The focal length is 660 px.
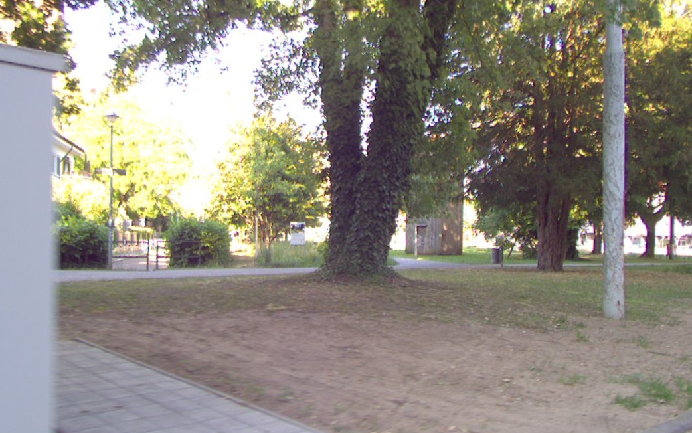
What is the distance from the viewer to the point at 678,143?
2147 cm

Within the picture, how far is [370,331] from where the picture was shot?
29.3 ft

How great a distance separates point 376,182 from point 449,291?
2503 mm

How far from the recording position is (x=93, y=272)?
16.7 metres

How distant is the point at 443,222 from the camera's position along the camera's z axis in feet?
167

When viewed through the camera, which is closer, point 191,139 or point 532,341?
point 532,341

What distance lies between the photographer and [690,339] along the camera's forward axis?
395 inches

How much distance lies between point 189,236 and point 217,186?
56.7ft

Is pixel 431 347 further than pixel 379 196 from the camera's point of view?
No

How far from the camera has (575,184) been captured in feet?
68.0

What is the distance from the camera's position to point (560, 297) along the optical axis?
13737mm

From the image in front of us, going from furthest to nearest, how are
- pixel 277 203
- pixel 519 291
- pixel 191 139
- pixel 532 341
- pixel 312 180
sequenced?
1. pixel 191 139
2. pixel 277 203
3. pixel 312 180
4. pixel 519 291
5. pixel 532 341

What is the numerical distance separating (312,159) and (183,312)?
254 inches

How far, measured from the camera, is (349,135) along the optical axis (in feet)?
47.0

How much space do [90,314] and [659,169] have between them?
1917 cm

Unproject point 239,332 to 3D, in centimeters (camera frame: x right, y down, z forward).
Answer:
(-139, 145, 844)

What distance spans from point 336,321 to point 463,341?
1.79m

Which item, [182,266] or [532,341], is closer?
[532,341]

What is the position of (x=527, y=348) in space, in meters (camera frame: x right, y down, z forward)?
(2.16, 1.55, 8.36)

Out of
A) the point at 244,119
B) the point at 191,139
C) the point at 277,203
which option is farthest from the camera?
the point at 191,139

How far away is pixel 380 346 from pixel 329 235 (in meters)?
6.35

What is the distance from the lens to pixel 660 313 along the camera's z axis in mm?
12985

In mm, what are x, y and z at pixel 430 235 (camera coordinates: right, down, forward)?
(6141, 1423, 51285)
